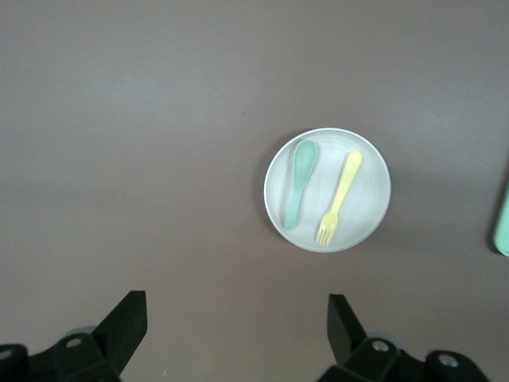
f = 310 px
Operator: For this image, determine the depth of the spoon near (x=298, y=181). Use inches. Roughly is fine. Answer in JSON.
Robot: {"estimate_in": 20}
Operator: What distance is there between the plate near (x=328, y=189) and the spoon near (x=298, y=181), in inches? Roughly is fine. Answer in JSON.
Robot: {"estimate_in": 2}
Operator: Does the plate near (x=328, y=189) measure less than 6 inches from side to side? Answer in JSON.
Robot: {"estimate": false}
